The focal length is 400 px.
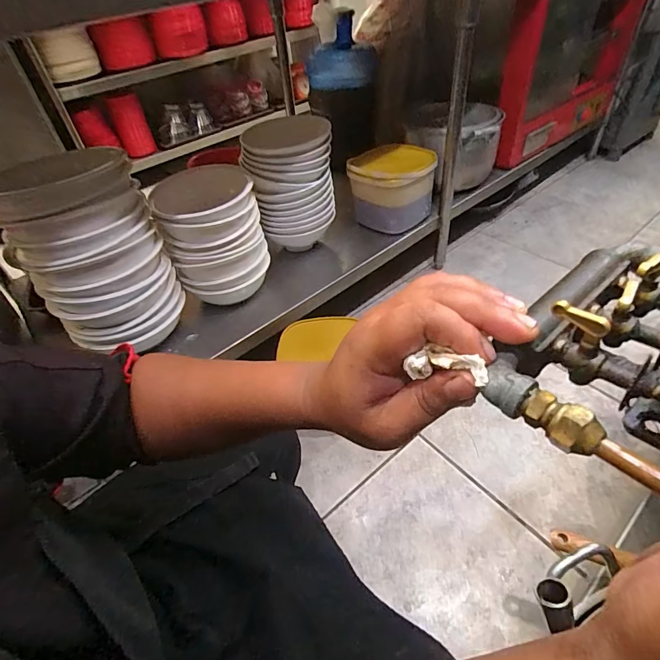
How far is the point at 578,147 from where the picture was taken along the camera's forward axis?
1.71m

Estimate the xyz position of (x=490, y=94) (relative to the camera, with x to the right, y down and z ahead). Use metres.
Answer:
(0.499, -0.731, 1.240)

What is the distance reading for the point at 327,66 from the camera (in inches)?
54.13

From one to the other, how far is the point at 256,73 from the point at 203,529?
7.313ft

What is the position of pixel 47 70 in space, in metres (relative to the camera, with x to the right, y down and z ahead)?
(-1.109, -1.019, 1.568)

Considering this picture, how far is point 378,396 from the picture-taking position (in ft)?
0.74

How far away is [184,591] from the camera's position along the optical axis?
0.43 meters

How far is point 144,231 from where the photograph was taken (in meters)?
0.77

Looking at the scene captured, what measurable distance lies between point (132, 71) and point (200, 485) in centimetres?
190.6

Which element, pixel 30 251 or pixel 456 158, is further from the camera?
pixel 456 158

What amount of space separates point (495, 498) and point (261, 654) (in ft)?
1.94

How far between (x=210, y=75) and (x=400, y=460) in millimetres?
2069

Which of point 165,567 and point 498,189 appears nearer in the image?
point 165,567

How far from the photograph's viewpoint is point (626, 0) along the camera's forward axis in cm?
132.7

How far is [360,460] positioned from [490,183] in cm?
103.6

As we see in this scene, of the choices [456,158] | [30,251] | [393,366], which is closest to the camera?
[393,366]

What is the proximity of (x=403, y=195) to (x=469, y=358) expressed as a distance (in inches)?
39.87

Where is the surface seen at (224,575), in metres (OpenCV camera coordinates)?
(-0.119, 0.276, 0.448)

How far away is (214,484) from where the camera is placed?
21.22 inches

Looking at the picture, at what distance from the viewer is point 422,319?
0.650 feet

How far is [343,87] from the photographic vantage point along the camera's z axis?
1.41 meters

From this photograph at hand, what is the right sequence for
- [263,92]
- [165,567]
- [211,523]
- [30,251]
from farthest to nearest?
[263,92] > [30,251] > [211,523] > [165,567]

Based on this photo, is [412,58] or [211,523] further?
[412,58]
